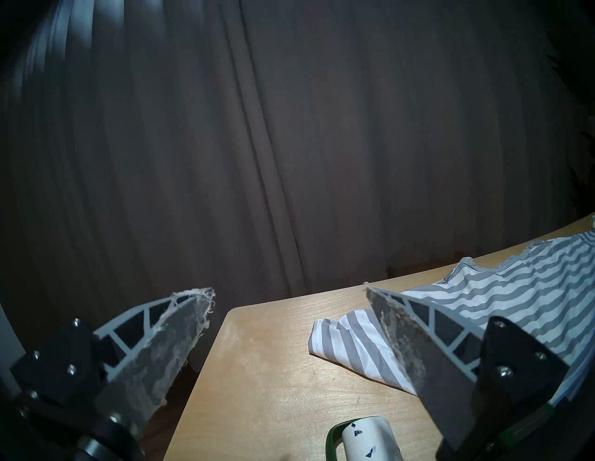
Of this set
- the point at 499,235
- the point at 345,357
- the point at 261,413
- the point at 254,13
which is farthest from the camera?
the point at 499,235

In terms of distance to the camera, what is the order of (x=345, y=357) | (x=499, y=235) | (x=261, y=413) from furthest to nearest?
(x=499, y=235) → (x=345, y=357) → (x=261, y=413)

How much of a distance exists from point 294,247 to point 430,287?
0.695 meters

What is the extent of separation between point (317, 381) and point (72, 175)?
1.412m

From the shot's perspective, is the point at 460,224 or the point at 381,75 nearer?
the point at 381,75

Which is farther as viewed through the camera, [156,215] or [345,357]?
[156,215]

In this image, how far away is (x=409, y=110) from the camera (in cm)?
89.0

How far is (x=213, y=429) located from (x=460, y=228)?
1.231 meters

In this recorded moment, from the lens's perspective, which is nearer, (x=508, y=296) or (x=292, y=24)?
(x=508, y=296)

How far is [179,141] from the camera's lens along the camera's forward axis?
3.010 ft

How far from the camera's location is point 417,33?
2.576 feet

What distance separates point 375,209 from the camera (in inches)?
39.29

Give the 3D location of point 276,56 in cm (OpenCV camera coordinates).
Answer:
(-7.0, -70.4, 84.5)

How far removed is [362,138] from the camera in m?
0.919

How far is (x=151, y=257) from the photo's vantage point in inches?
41.34

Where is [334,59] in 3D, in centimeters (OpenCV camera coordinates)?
(16.5, -68.9, 84.4)

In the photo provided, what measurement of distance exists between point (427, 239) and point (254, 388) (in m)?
1.047

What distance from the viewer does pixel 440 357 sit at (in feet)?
0.200

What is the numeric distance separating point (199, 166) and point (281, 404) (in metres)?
0.932

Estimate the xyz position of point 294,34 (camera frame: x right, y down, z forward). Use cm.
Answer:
(0.2, -79.7, 82.1)

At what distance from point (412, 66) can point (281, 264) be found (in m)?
1.039

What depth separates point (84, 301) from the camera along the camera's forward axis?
3.693 feet

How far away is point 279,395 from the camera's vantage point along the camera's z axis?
26.2cm
